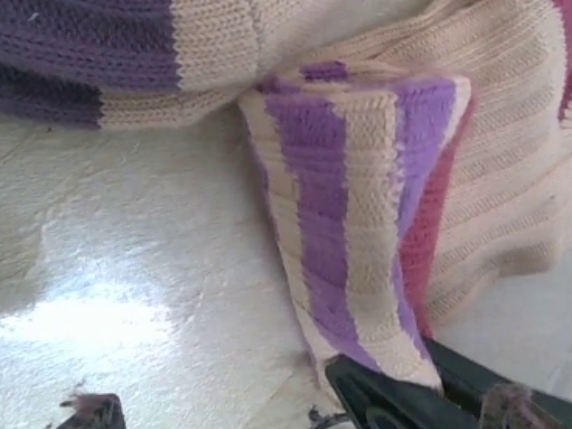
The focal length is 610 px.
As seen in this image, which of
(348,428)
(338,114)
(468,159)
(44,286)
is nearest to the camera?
(338,114)

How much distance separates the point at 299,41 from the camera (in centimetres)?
10.5

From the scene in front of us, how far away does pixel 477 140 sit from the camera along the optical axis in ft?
0.476

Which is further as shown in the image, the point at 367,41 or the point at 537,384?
the point at 537,384

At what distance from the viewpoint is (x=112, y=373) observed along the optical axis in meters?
0.131

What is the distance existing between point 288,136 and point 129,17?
0.033 metres

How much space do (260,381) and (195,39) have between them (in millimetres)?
91

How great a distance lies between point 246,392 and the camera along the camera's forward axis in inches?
5.97

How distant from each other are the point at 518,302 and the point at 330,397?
79mm

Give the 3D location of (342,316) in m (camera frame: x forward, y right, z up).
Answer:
(0.121, 0.011, -0.020)

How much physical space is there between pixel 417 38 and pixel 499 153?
3.7 centimetres

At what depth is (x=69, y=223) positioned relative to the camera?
11.6 centimetres

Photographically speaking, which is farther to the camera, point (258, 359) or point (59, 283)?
point (258, 359)

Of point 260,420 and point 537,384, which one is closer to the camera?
point 260,420

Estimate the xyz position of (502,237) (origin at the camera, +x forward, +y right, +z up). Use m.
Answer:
(0.166, 0.060, -0.006)

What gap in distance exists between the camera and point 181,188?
12.6cm

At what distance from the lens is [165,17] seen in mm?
91

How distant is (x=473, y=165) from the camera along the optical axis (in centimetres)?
14.9

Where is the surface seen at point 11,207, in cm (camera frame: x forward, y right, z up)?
(11.0, -4.9, 0.1)

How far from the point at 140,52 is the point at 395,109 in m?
0.040

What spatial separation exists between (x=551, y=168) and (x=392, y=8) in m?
0.066

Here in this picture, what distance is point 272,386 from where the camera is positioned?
15.6 cm

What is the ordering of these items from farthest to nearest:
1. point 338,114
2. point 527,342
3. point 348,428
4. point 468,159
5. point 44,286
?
point 527,342, point 348,428, point 468,159, point 44,286, point 338,114
